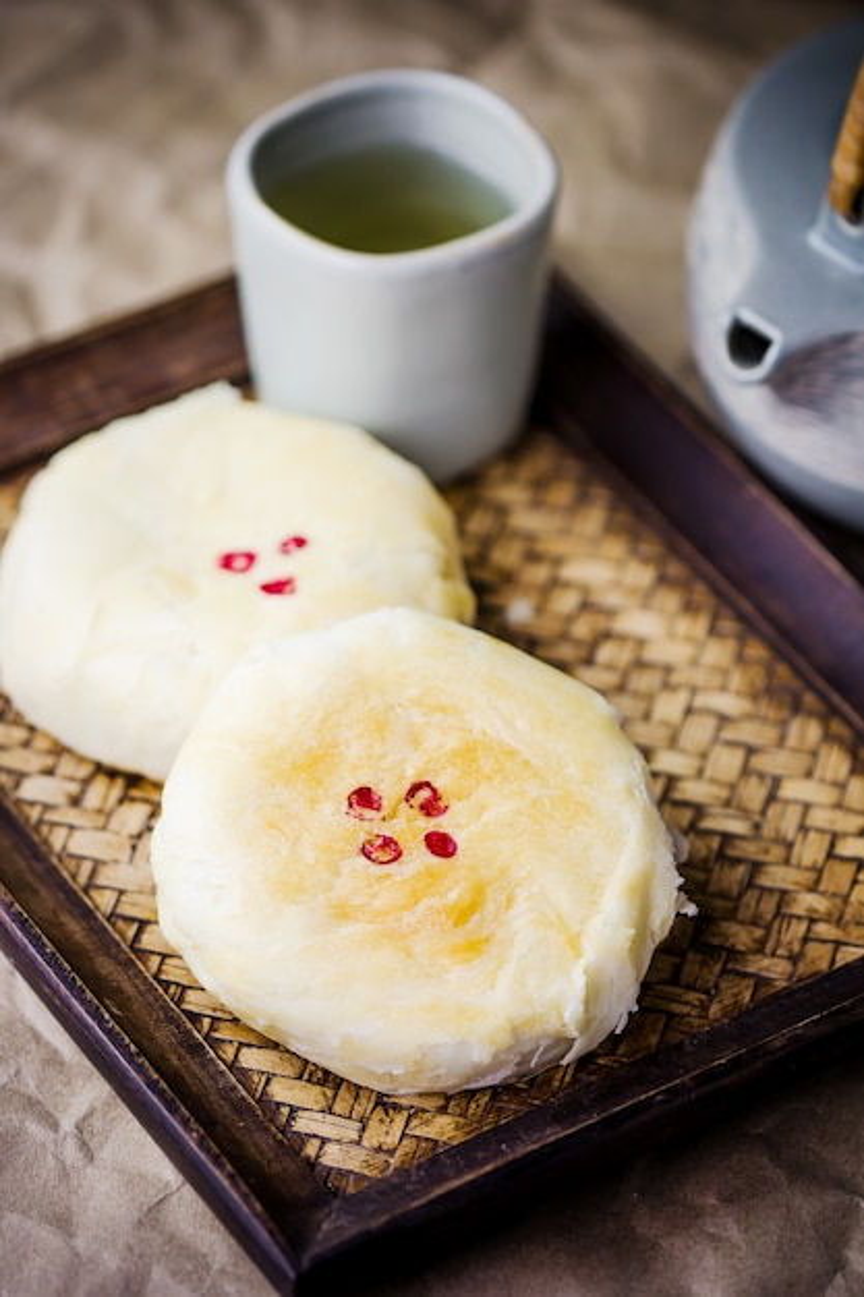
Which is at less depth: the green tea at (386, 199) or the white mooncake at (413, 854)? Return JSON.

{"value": "white mooncake"}

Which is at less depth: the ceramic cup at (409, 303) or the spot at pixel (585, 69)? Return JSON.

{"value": "ceramic cup at (409, 303)"}

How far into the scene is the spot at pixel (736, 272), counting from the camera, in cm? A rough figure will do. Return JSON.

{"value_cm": 48}

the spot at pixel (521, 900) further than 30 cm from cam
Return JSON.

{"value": true}

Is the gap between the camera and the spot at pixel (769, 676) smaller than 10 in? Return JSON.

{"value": false}

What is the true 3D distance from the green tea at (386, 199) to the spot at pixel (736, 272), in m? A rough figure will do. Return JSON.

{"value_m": 0.08}

